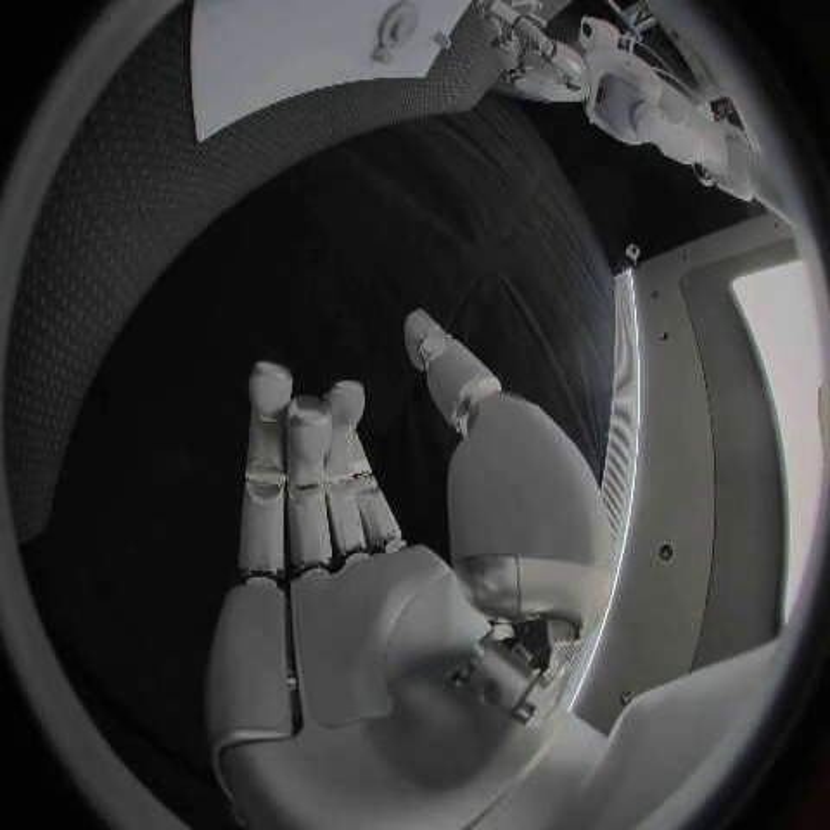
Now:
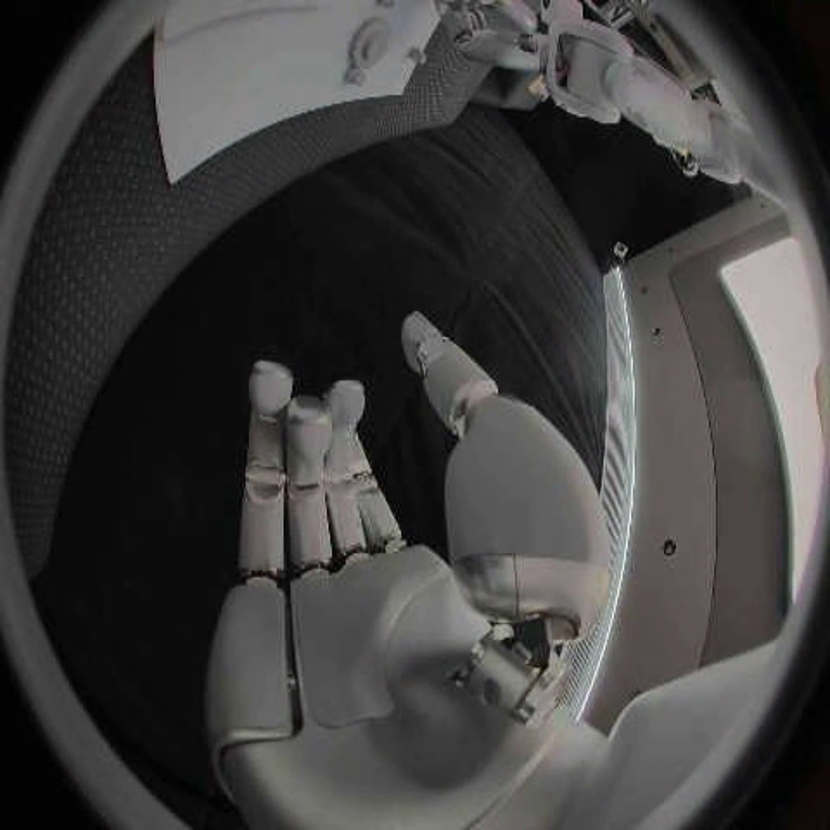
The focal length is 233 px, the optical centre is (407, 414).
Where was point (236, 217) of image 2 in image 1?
[256, 183]
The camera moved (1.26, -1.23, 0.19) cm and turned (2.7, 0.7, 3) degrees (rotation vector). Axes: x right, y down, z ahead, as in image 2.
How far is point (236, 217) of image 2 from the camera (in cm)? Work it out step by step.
Same point in image 1: (256, 183)
Lens distortion: too large to triangulate
Depth ≈ 20.0 cm
